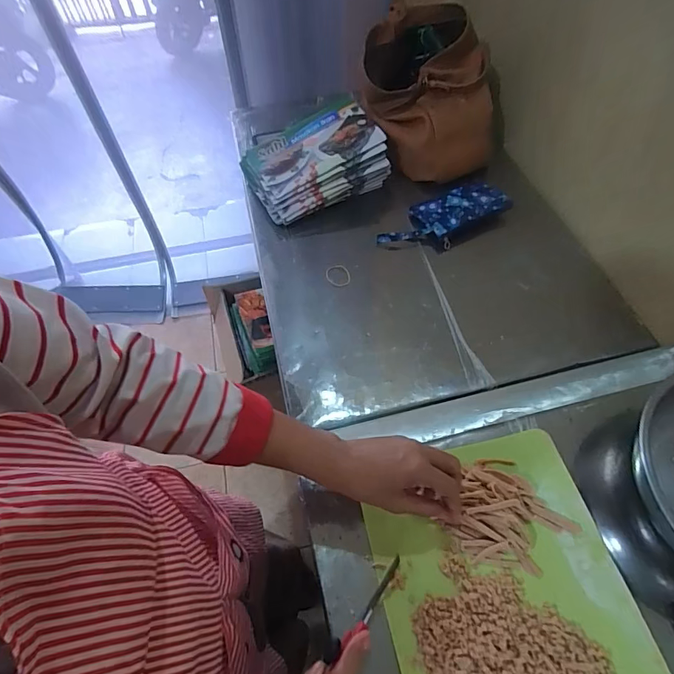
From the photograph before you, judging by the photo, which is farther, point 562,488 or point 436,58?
point 436,58

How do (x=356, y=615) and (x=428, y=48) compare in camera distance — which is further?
(x=428, y=48)

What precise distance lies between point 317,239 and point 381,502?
2.081 ft

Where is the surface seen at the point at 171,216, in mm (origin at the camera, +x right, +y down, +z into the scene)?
(-796, -582, 2026)

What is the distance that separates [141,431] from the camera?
13.39 inches

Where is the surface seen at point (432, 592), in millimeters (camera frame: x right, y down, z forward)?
(99, 264, 435)

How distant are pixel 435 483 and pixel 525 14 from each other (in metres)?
1.207

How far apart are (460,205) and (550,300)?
0.254 meters

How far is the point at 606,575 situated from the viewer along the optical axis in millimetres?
431

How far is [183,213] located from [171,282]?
0.492m

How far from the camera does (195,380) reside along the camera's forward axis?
355 mm

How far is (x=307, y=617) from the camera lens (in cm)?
106.1

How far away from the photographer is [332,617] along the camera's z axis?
1.388 feet

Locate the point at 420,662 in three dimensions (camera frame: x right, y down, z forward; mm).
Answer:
(80, 311, 402)

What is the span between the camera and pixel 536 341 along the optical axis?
701 millimetres

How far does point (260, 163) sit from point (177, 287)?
945mm

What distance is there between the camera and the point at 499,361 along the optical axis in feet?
2.274

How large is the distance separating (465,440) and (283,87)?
1.494 metres

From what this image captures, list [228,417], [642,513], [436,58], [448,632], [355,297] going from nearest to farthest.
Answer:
[228,417] → [448,632] → [642,513] → [355,297] → [436,58]

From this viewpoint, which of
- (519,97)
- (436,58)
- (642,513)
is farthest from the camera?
(519,97)

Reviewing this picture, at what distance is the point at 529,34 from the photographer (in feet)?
3.561

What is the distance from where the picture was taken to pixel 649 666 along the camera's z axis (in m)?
0.392
